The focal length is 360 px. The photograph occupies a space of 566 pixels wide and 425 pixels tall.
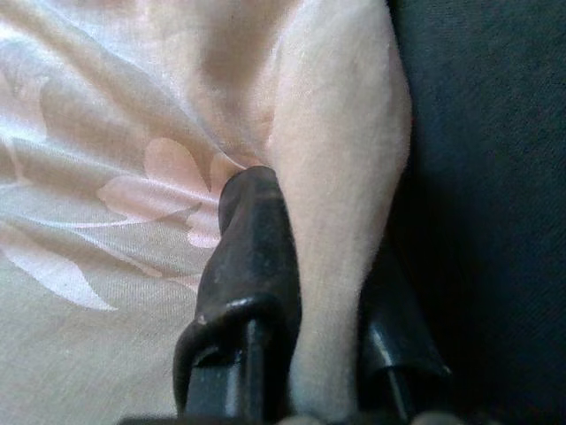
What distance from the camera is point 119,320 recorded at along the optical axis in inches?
3.55

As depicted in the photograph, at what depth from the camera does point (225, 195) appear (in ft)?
0.263

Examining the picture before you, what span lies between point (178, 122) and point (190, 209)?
23 millimetres

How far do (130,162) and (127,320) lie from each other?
0.042m

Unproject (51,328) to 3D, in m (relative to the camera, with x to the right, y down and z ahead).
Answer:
(-0.059, 0.030, 0.089)

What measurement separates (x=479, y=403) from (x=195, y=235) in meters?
0.096

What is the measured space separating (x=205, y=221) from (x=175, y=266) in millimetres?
14

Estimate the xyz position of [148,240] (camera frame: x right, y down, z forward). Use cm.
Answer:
(-3.7, 0.9, 9.5)

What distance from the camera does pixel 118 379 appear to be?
84 millimetres

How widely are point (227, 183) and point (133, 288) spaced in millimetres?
39

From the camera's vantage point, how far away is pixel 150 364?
0.085 meters

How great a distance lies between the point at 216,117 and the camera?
8.5 cm

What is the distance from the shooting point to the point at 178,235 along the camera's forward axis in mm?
95

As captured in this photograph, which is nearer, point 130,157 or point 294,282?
point 294,282

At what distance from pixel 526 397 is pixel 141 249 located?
0.114m

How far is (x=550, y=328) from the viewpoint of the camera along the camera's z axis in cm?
9.3

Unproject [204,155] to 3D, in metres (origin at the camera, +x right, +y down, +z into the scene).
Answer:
(-0.021, -0.014, 0.092)

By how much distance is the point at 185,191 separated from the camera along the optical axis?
3.75 inches

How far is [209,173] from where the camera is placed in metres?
0.093
